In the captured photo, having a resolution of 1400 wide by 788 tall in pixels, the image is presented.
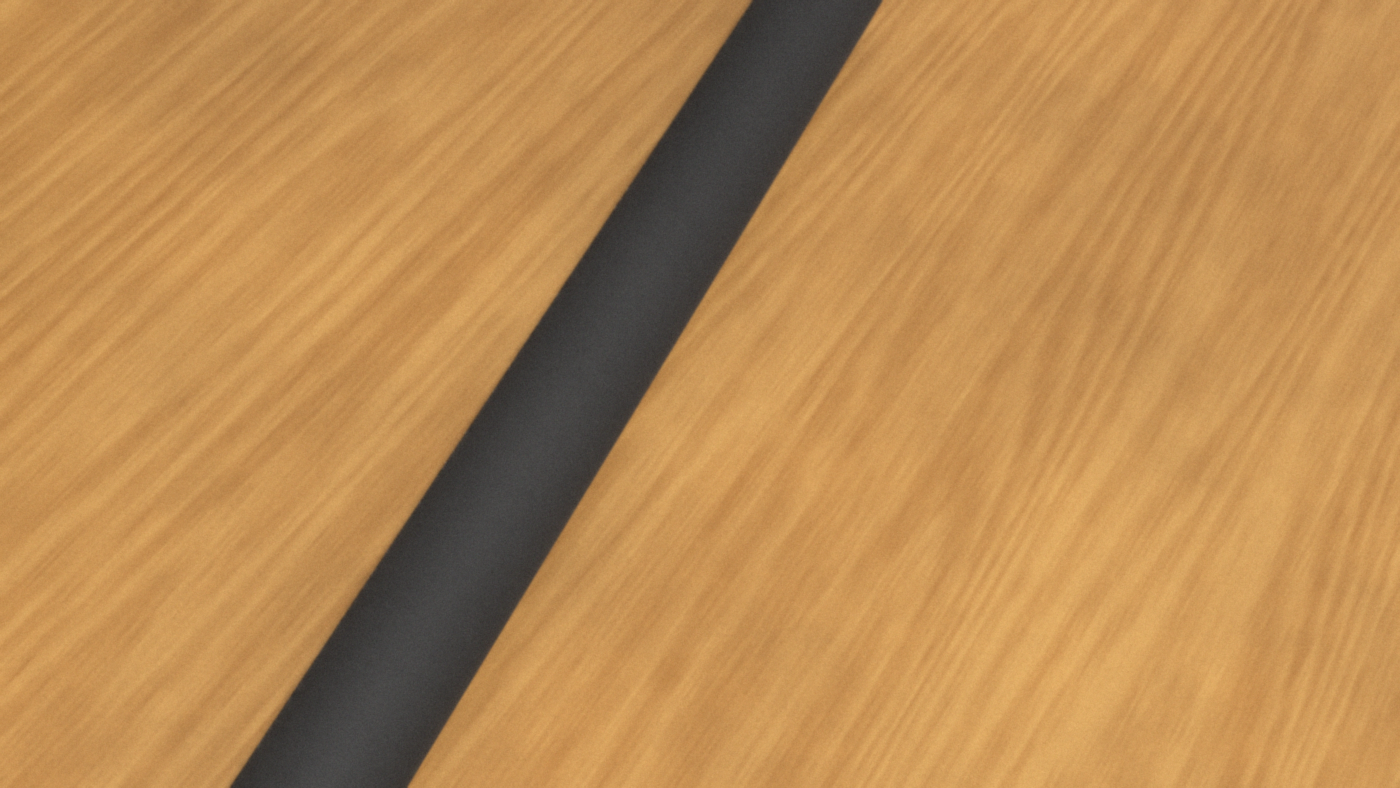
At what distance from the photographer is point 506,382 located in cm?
55.4

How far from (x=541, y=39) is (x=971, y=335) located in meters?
0.11

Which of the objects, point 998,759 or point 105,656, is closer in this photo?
point 105,656

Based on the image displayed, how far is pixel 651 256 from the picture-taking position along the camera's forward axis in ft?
1.90

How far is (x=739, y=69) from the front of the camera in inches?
24.64

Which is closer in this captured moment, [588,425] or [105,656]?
[105,656]

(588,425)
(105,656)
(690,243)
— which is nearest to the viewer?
(105,656)

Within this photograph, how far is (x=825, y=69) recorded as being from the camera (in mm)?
641

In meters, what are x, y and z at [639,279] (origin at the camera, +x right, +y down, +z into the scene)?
(-0.012, -0.022, 0.574)

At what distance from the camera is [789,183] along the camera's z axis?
2.116 ft

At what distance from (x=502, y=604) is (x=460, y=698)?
0.062 feet

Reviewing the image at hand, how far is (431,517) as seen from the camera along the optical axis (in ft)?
1.72

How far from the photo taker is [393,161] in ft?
2.00

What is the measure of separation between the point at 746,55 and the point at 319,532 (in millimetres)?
153

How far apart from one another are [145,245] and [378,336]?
0.05 metres

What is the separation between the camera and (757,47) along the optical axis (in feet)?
2.07

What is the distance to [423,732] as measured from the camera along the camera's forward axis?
1.630ft

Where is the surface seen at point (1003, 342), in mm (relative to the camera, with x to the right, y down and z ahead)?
(65, -11, 635)

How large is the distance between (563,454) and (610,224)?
0.219 ft

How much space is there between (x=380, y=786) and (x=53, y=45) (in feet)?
0.63

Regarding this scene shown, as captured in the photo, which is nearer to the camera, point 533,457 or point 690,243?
point 533,457

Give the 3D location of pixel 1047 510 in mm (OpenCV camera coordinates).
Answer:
(71, 24, 607)

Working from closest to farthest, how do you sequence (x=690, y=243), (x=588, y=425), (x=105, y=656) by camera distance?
(x=105, y=656) < (x=588, y=425) < (x=690, y=243)
